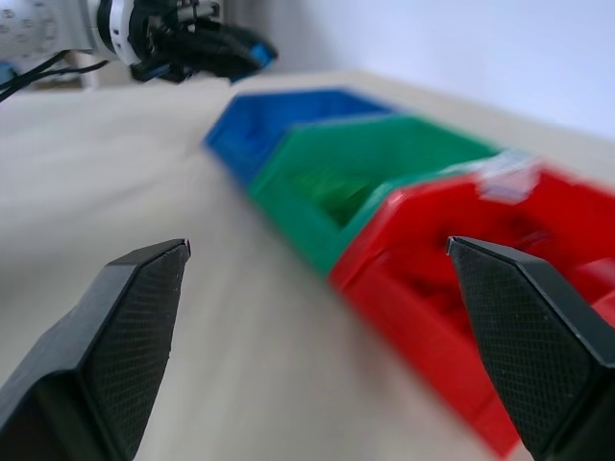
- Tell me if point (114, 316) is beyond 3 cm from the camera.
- Yep.
